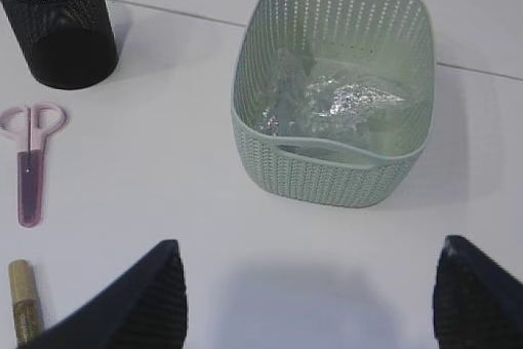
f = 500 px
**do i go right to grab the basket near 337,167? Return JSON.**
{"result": true}

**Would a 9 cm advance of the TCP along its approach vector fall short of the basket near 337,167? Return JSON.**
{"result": true}

